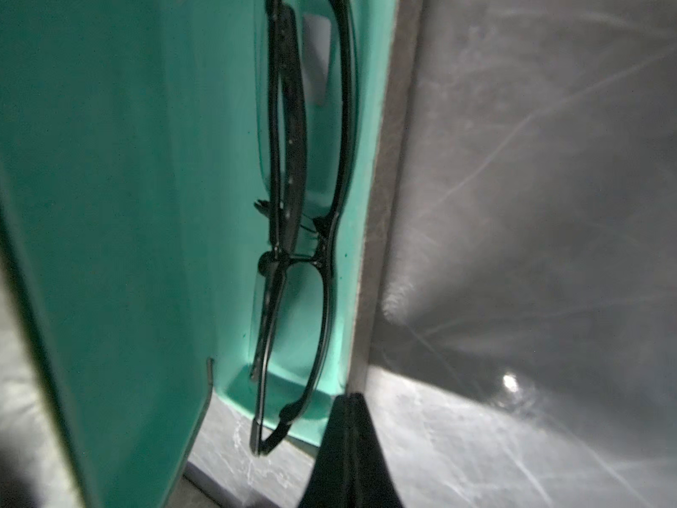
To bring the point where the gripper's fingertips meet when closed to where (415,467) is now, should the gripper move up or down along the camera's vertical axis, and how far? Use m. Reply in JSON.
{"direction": "down", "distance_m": 0.026}

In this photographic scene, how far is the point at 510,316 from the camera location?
8.0cm

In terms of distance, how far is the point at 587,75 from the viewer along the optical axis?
0.061m

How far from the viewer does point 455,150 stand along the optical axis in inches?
2.97

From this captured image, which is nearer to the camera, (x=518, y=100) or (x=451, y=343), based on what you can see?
(x=518, y=100)

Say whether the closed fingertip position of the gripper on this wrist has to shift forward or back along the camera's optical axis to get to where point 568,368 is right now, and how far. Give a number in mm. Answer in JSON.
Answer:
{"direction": "back", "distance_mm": 19}

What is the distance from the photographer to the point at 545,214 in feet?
0.232

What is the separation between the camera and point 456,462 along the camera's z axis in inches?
3.94

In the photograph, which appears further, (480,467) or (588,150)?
(480,467)

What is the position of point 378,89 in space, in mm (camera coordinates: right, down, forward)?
(10, -37, 68)

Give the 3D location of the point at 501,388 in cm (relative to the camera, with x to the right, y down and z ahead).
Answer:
(4.9, 3.8, 8.7)

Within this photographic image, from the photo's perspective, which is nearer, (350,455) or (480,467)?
(350,455)

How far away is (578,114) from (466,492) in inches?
4.50

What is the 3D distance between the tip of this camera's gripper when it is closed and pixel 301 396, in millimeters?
18

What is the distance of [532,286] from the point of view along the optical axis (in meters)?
0.076

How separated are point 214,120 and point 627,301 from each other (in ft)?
0.396

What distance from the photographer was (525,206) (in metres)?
0.072

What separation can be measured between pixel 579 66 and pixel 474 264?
0.047m

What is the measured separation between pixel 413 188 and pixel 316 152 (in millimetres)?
29

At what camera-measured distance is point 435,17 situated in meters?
0.069

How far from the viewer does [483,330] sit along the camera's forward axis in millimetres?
85

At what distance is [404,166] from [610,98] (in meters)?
0.045

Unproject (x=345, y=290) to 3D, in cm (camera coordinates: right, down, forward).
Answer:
(0.2, 1.0, 9.0)

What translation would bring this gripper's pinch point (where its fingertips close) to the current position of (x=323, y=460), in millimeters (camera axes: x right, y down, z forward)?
(-4, -4, -29)
